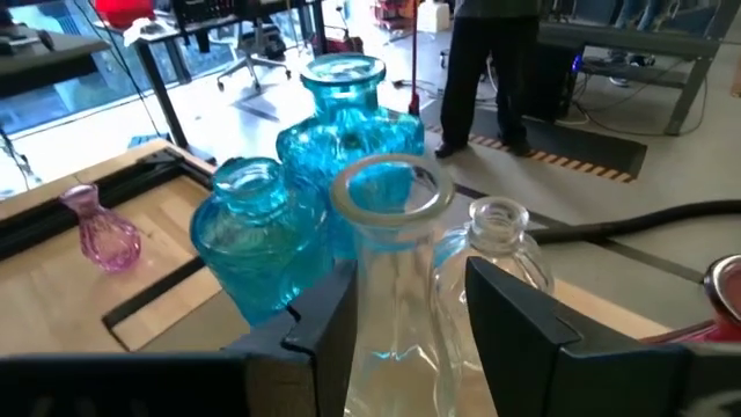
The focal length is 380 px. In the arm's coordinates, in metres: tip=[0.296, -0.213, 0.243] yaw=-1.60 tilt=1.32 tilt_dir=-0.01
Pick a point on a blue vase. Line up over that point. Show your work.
Blue vase: at (258, 224)
Spot straight below the gripper: (414, 272)
Offset right in the image ~ -0.068 m
Offset up in the image ~ 0.057 m
Image right, in the arm's axes = (cos(yaw), sin(yaw)) = (cos(-1.60), sin(-1.60)) = (-0.029, -1.000)
Image up, in the arm's axes = (-sin(yaw), cos(yaw)) = (1.000, -0.029)
Move = offset right * image right + offset up * image up = -0.068 * (-0.029, -1.000) + 0.057 * (1.000, -0.029) = (0.059, 0.066) m
New position = tip + move = (0.296, -0.213) + (0.059, 0.066) = (0.355, -0.147) m
Length of the move = sqrt(0.059**2 + 0.066**2) = 0.089 m
Lined up before the move (within 0.02 m)? 0.089 >= 0.02, so no
